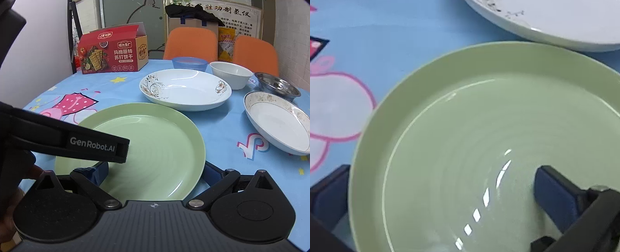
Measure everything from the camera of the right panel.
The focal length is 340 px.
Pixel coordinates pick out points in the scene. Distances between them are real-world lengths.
A straight line from the spot at (x=549, y=126) to the spot at (x=494, y=90) would be 3.5 cm long.
In this photo, of the spot at (x=334, y=210) and the spot at (x=612, y=151), the one closer to the camera is the spot at (x=334, y=210).
Straight-line distance, the spot at (x=334, y=210) to the spot at (x=443, y=125): 6.8 cm.
The spot at (x=549, y=126) has a depth from the camera of 17.6 cm.
Taking depth into account, the spot at (x=568, y=173) and the spot at (x=512, y=70) are 6.5 cm apart.
From where the picture was taken, the spot at (x=494, y=90) is about 18.2 cm away.
The spot at (x=512, y=70) appears at a camera distance of 18.7 cm.
Seen from the camera, the spot at (x=443, y=125) lies at a depth of 16.9 cm.
